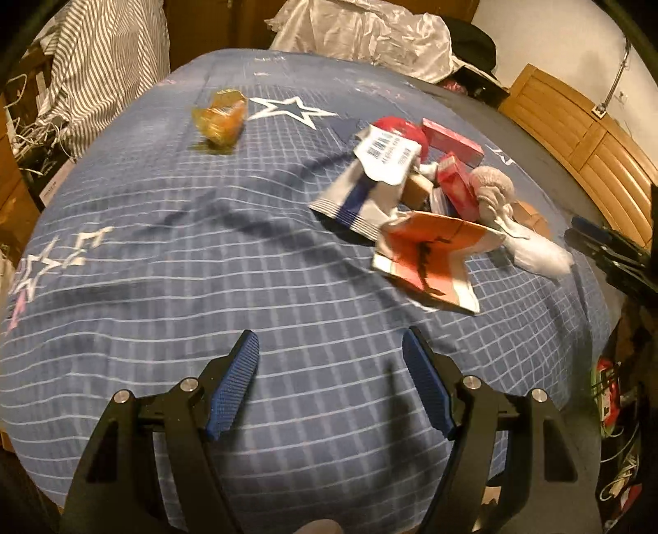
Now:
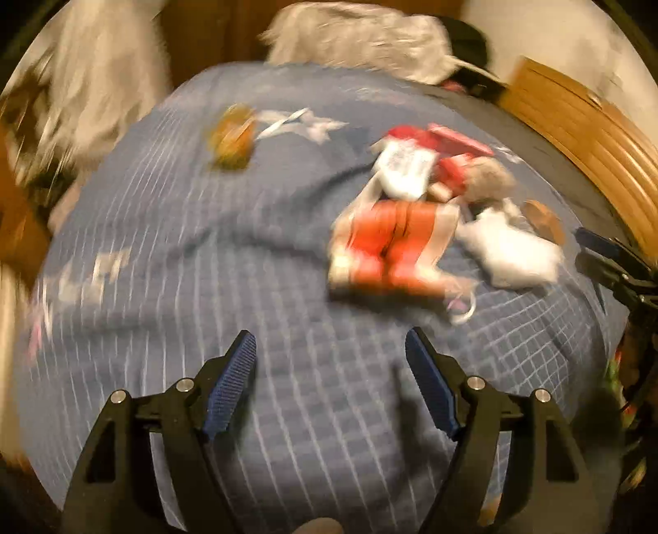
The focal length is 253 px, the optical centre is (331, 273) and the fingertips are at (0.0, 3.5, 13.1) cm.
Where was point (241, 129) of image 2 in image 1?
[231, 112]
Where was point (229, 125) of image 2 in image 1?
[219, 108]
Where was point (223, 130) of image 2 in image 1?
[212, 112]
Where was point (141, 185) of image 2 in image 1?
[129, 160]
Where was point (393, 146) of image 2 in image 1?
[376, 134]
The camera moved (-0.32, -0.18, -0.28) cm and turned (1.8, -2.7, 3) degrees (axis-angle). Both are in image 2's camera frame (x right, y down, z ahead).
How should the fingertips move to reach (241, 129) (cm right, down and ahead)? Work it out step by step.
Same point in image 1: (231, 112)
Lens distortion: too large to triangulate
Depth ≈ 23.6 cm
Right of the camera ≈ -10.0 cm
Down from the camera ≈ -16.1 cm
Offset = (right, down, depth) - fingertips = (-10.0, -16.1, 23.6) - (0.0, 3.5, 13.1) = (-10.0, -19.6, 10.5) cm
Is that point where the fingertips would close? no
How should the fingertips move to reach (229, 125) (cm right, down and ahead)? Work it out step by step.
Same point in image 1: (219, 108)
Lens distortion: too large to triangulate
Depth ≈ 23.1 cm
Right of the camera ≈ -11.3 cm
Down from the camera ≈ -16.5 cm
Offset = (right, down, depth) - fingertips = (-11.3, -16.5, 23.1) - (0.0, 3.5, 13.1) = (-11.3, -20.0, 10.0) cm
Is that point where the fingertips would close? no
